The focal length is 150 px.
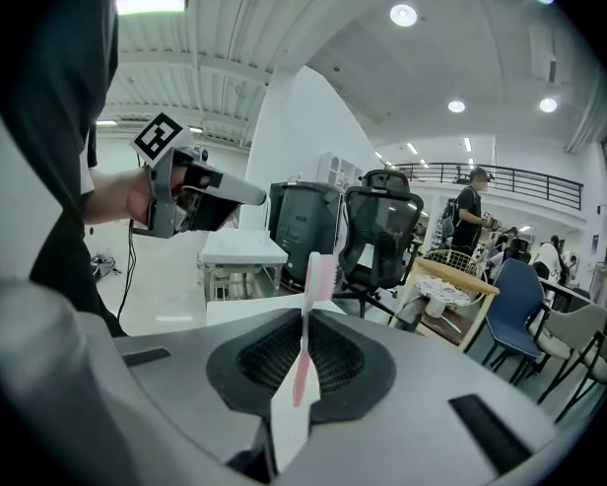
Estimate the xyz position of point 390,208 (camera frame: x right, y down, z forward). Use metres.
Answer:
(0.542, -0.211, 0.829)

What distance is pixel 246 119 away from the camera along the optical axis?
256.7cm

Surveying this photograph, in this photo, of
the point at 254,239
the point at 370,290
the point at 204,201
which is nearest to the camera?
the point at 204,201

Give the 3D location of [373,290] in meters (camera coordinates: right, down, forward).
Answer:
(0.492, 0.336, 0.965)

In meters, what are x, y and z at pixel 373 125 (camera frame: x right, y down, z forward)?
(3.079, -5.097, 5.045)

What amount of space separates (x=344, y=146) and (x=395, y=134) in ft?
14.082

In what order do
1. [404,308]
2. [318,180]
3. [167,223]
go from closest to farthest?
[167,223]
[404,308]
[318,180]

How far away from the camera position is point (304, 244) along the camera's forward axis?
1.295 m

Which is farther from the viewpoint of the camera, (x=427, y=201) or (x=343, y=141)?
(x=427, y=201)

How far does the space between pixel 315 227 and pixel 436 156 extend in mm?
6683

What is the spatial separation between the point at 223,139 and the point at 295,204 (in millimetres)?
4026

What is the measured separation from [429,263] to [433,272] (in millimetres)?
42

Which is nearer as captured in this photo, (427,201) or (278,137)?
(278,137)

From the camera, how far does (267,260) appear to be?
33.15 inches

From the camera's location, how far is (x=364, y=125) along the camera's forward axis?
205.56 inches

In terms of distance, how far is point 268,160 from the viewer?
1.338m

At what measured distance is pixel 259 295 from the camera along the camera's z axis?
125.1cm

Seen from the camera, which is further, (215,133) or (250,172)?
(215,133)

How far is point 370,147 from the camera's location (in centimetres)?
311.7

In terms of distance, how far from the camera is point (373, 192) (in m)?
0.839

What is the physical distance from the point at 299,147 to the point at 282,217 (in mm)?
1531

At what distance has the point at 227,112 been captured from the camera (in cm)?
228.7

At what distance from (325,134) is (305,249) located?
95.14 inches
